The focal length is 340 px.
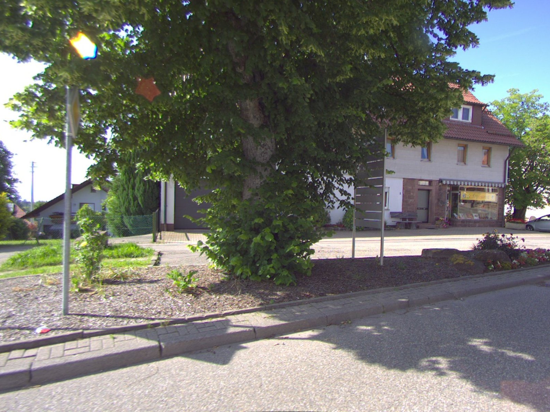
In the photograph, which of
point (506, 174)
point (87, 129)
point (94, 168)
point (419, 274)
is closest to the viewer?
point (94, 168)

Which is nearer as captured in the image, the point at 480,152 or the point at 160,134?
the point at 160,134

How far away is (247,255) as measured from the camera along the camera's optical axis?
573 centimetres

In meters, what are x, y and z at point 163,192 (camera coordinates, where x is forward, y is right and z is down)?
(15.99, -5.15, -0.60)

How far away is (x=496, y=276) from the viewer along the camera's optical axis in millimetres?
6574

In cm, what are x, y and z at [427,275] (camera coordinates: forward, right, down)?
(628, 289, 127)

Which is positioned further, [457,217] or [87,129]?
[457,217]

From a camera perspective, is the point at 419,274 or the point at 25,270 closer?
the point at 419,274

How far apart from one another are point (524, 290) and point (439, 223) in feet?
49.7

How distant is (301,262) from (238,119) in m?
2.36

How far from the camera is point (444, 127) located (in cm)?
668

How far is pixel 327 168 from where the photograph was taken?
6.34 meters

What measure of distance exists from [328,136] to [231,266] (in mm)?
2706

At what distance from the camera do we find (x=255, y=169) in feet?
19.7

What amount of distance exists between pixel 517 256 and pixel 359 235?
7.61 metres

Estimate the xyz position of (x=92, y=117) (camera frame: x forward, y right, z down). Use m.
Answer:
(5.51, -2.87, -1.34)

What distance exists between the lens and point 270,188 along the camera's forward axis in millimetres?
5987

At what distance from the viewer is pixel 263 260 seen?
222 inches

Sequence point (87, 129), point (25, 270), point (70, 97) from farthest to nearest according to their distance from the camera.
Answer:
point (25, 270)
point (87, 129)
point (70, 97)

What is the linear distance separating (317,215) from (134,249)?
6328 mm

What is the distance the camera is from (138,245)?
35.4ft

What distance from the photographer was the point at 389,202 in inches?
778

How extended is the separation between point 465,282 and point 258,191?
4120 millimetres
